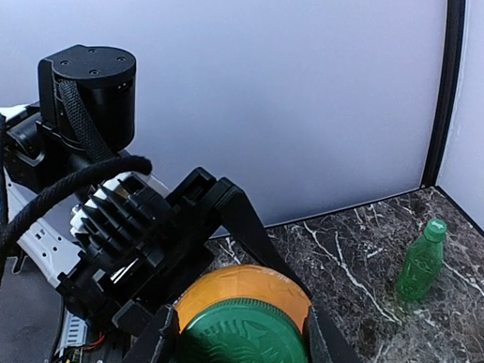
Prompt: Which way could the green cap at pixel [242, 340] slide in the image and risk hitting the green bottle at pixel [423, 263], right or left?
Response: Right.

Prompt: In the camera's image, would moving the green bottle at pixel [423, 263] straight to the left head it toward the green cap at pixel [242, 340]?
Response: Yes.

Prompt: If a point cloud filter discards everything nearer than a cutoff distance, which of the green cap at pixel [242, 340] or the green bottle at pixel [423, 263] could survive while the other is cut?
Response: The green bottle.

